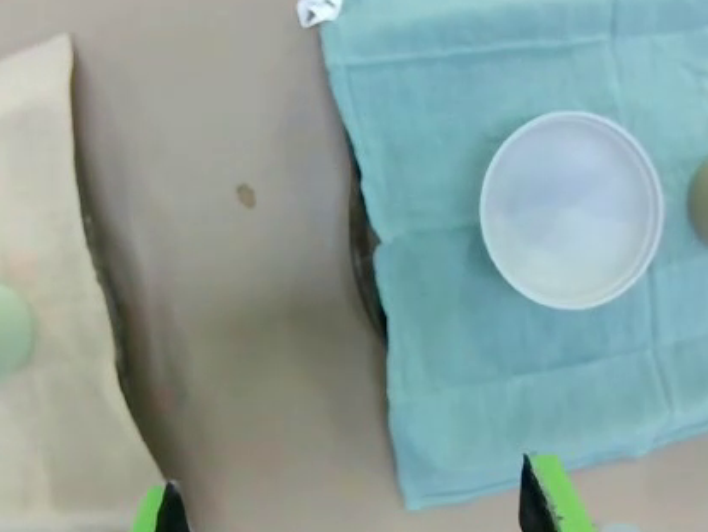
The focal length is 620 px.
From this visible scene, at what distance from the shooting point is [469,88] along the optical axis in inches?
15.02

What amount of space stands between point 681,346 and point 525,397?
0.408 feet

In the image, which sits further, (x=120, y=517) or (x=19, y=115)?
(x=120, y=517)

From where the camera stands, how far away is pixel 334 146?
39.6 centimetres

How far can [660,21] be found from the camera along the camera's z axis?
1.217ft

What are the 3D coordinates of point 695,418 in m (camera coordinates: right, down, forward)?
(0.250, 0.110, 0.398)

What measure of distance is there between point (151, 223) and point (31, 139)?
0.333ft

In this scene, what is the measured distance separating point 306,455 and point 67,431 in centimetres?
17.4

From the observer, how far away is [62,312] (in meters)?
0.397

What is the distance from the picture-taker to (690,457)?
1.390 feet

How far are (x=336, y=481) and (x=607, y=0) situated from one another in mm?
377

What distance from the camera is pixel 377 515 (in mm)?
425

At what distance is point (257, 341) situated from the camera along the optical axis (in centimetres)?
41.0

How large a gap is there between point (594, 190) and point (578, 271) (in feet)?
0.165

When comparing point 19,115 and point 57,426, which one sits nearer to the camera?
point 19,115

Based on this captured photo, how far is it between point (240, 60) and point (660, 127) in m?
0.290

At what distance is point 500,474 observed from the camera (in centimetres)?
40.9

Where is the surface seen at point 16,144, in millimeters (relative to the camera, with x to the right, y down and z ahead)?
(-229, -83, 374)

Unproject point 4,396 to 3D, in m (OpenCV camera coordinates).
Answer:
(-0.259, 0.098, 0.405)

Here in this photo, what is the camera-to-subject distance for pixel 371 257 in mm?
373
